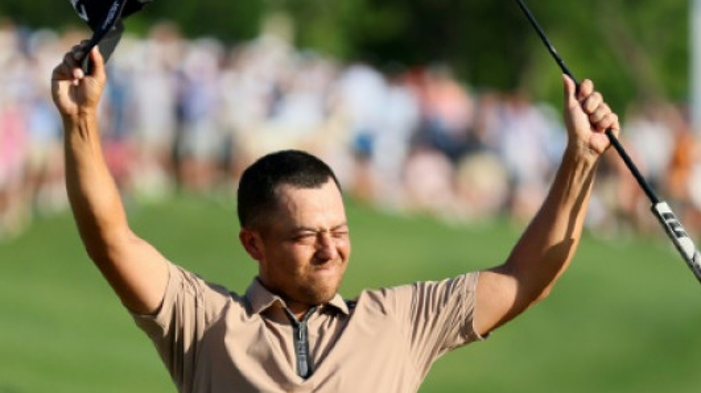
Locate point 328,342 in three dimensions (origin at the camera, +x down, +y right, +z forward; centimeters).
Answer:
(34, -5, 1180)

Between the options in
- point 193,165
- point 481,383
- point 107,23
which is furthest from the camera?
point 193,165

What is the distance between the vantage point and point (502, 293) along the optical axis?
12.2 meters

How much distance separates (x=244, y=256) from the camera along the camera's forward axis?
61.3 metres

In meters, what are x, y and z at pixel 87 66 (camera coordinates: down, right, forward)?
(-0.30, -0.60, 11.77)

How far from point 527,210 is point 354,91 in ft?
20.1

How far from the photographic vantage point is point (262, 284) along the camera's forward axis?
39.6ft

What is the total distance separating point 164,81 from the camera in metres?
62.8

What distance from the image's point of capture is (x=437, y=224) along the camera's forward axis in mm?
66584

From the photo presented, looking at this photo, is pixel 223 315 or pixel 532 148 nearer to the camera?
pixel 223 315

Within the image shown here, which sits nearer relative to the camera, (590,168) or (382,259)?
(590,168)

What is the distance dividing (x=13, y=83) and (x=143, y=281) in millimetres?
48660

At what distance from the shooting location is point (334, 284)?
11844 mm

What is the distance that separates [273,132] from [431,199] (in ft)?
23.7

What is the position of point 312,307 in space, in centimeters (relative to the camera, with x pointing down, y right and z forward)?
(26, -9, 1198)

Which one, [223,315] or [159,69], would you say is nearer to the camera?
[223,315]

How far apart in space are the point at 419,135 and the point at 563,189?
186ft

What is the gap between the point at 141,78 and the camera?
6253 centimetres

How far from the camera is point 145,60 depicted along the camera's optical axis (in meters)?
63.8

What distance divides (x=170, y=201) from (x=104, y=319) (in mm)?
4982

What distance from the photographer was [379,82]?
222 ft

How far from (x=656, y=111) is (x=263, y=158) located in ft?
216

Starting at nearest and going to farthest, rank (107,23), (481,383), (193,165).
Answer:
1. (107,23)
2. (481,383)
3. (193,165)
